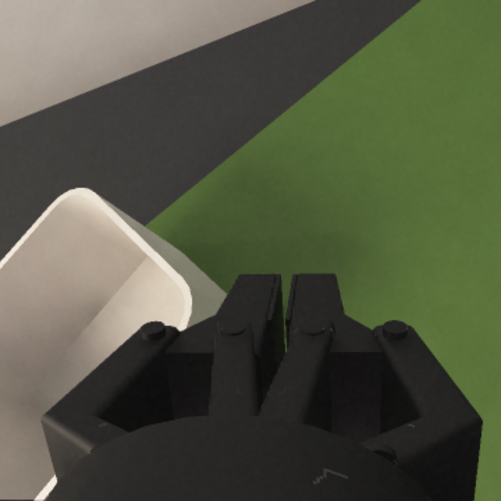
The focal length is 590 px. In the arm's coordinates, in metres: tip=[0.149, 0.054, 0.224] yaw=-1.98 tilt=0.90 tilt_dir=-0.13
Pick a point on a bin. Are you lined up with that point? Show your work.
Bin: pixel (49, 336)
Spot straight below the gripper: (435, 420)
Offset right in the image ≈ -0.229 m
Offset up in the image ≈ 0.059 m
Image right, in the arm's axes = (cos(yaw), sin(yaw)) = (cos(-1.98), sin(-1.98)) = (-0.398, -0.917)
Image up, in the arm's axes = (-sin(yaw), cos(yaw)) = (0.917, -0.398)
Move = offset right × image right + offset up × image up = -0.229 × (-0.398, -0.917) + 0.059 × (0.917, -0.398) = (0.145, 0.187) m
Goal = tip + move = (0.149, 0.054) + (0.145, 0.187) = (0.294, 0.241) m
Length of the move = √(0.145² + 0.187²) = 0.237 m
Lined up (within 0.02 m)? 0.237 ≥ 0.02, so no
